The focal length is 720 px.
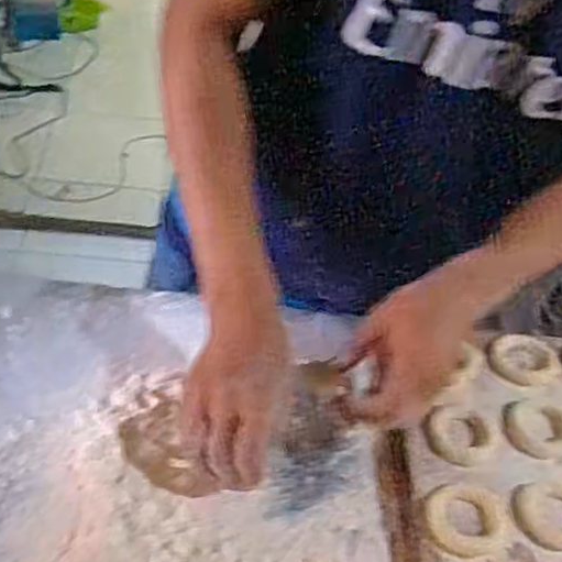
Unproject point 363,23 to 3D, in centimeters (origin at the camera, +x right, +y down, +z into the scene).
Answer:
(6.5, -20.6, 59.6)

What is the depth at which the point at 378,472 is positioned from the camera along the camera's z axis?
668 mm

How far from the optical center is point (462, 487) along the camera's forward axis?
632mm

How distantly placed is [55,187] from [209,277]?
197.8 centimetres

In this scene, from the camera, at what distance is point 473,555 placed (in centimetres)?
58.7

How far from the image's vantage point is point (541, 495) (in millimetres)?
642

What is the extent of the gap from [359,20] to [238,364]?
0.30 metres

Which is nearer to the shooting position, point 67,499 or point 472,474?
point 67,499

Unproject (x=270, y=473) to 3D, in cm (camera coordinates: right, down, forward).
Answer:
(-1.0, 17.0, 62.8)

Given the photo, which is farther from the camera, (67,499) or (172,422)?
(172,422)

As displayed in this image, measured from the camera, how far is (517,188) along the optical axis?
71.3 centimetres

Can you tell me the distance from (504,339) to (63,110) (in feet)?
7.54

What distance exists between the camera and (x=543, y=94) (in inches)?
25.77

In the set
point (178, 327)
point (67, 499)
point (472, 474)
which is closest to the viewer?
point (67, 499)

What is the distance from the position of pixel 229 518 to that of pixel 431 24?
1.437ft

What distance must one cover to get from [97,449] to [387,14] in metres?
0.43

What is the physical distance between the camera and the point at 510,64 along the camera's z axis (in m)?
0.63

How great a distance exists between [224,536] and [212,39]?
16.80 inches

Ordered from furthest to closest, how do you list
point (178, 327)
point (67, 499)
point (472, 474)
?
point (178, 327) > point (472, 474) > point (67, 499)

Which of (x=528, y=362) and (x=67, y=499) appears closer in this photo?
(x=67, y=499)

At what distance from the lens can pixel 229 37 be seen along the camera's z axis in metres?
0.64

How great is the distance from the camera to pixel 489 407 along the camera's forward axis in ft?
2.35

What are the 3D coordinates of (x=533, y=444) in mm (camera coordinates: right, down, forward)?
(232, 152, 682)
